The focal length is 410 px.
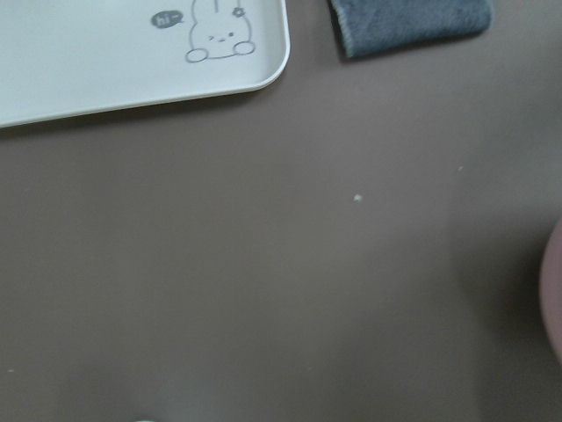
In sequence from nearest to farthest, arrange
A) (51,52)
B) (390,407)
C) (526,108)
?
(390,407), (526,108), (51,52)

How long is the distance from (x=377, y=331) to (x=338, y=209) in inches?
3.93

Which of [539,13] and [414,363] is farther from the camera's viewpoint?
[539,13]

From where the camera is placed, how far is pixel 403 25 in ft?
1.079

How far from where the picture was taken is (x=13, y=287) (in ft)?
1.093

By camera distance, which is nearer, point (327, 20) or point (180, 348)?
point (180, 348)

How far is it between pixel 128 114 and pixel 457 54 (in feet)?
0.918

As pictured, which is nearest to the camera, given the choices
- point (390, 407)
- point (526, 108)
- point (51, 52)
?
point (390, 407)

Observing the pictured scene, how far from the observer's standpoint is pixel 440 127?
33.1 cm

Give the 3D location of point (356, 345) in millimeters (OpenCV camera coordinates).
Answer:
(58, 106, 315)

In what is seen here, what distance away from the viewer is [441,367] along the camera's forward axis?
1.018ft

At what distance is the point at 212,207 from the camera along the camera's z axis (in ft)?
1.091

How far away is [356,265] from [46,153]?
27.6 centimetres

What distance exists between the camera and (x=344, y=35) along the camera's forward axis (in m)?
0.332

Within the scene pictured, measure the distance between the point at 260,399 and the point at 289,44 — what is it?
288 millimetres

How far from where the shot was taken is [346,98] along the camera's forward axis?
337 millimetres

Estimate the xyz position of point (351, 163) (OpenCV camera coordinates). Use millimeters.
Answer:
(57, -37, 331)

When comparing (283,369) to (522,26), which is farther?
(522,26)

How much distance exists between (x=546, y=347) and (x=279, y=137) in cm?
26.3

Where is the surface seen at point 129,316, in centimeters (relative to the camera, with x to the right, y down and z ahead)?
(-12.2, 8.6, 32.6)

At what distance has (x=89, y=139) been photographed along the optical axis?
0.344 m

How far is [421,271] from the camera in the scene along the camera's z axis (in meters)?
0.319

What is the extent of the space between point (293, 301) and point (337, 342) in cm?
4.6
